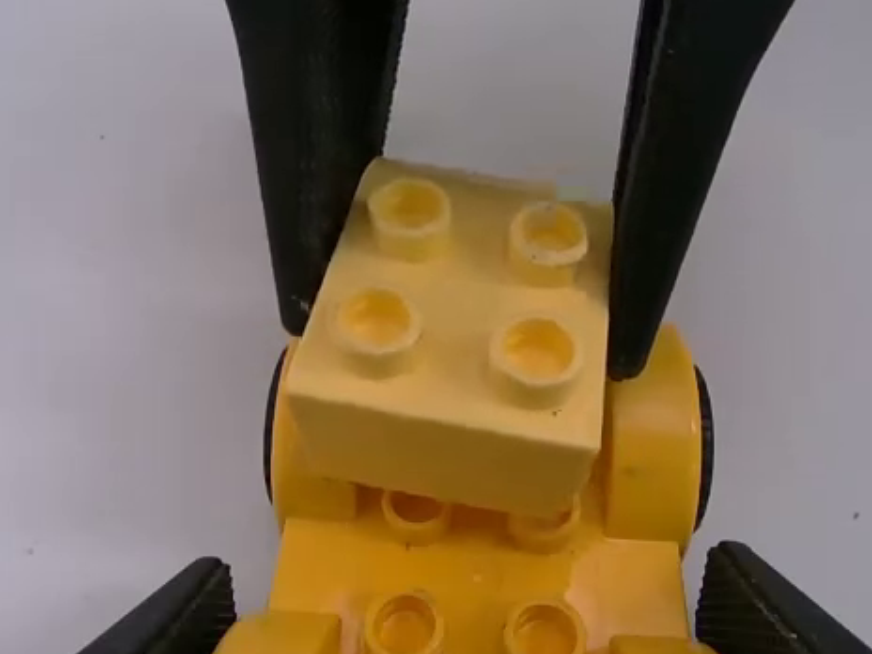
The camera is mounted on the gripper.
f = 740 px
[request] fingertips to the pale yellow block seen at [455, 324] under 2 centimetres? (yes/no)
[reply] no
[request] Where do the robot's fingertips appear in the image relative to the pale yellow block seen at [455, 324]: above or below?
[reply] below
